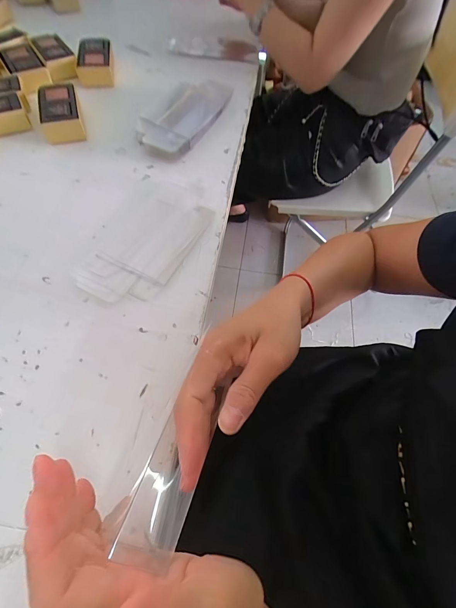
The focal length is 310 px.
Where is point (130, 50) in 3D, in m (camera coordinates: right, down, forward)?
(-0.221, -0.573, 0.695)

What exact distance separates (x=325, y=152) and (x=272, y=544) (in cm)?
79.2

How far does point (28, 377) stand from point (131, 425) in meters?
0.109

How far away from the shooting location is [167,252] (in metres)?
0.370

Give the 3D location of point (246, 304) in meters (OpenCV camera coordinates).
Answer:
(0.074, 0.004, 1.209)

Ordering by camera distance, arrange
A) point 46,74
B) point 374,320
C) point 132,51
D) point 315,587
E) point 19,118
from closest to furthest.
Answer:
point 315,587 < point 19,118 < point 46,74 < point 132,51 < point 374,320

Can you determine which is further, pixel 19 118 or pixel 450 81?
pixel 450 81

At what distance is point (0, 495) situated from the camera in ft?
0.792

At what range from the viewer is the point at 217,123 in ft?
1.739

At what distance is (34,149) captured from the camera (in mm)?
467

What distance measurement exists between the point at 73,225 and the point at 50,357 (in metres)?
0.174

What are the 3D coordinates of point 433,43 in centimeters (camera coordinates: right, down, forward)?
(42.4, -53.8, 63.5)

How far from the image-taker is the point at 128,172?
1.455 feet

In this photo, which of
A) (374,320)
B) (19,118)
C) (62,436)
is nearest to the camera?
(62,436)

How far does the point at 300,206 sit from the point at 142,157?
51.2cm

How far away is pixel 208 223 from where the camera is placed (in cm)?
39.8

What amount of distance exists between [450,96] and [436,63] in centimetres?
7.6

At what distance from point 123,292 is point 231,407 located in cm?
19.7

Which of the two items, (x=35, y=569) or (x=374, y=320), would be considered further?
(x=374, y=320)

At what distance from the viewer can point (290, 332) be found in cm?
21.8

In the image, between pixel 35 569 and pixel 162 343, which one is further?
pixel 162 343

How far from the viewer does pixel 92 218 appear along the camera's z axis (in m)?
0.392

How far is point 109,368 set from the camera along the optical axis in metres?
0.297
